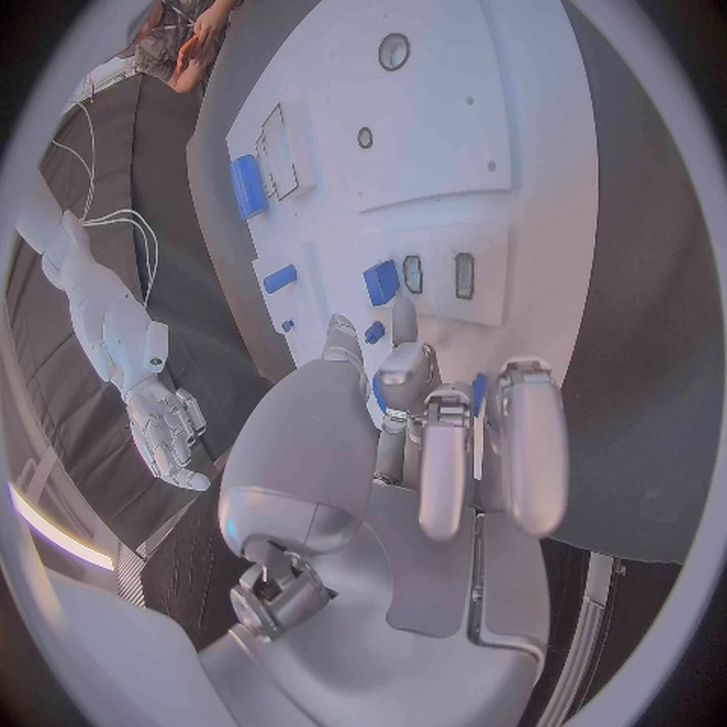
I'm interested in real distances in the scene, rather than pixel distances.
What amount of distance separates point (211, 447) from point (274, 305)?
1193 millimetres

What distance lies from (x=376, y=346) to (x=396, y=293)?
0.216 feet

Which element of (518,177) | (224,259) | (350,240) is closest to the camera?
(518,177)

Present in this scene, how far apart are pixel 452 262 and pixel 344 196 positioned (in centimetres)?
9.9

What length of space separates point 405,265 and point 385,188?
0.05 metres

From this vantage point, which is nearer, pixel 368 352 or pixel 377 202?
pixel 377 202

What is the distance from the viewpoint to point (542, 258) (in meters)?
0.09

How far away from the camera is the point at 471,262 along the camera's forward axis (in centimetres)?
10.9

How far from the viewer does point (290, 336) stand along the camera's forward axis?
31.0 centimetres

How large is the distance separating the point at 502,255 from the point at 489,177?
35mm

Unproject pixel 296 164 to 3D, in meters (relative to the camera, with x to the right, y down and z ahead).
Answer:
(-0.062, -0.141, 0.140)

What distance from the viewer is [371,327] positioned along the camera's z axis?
192mm

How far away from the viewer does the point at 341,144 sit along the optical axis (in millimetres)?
122

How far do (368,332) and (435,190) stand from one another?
0.11 m

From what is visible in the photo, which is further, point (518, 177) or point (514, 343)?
point (514, 343)

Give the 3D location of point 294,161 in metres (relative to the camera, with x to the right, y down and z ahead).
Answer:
(-0.063, -0.143, 0.139)

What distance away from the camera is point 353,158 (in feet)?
0.40

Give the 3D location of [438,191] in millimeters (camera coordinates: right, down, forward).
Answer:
(42, -83, 101)

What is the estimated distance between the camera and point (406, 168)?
0.344 feet

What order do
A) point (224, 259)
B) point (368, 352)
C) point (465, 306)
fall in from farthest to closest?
point (224, 259) → point (368, 352) → point (465, 306)

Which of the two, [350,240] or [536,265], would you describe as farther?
[350,240]

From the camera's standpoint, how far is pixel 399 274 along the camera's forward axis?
14.8 cm

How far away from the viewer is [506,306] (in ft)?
0.37
